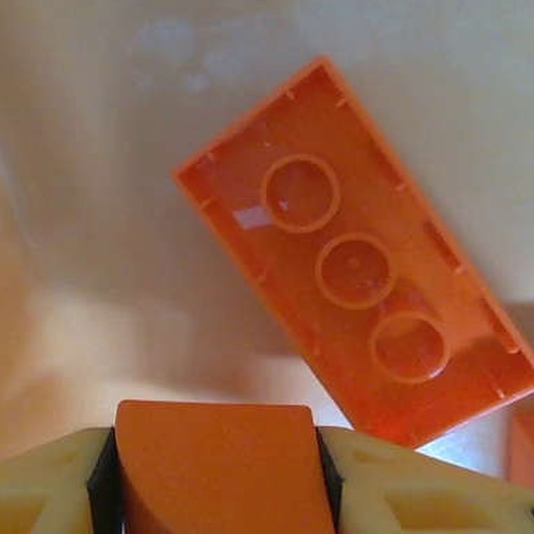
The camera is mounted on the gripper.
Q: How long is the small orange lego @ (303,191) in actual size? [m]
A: ~0.063 m
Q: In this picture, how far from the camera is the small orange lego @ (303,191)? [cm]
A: ~8.9 cm
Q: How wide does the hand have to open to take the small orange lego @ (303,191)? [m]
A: ~0.031 m
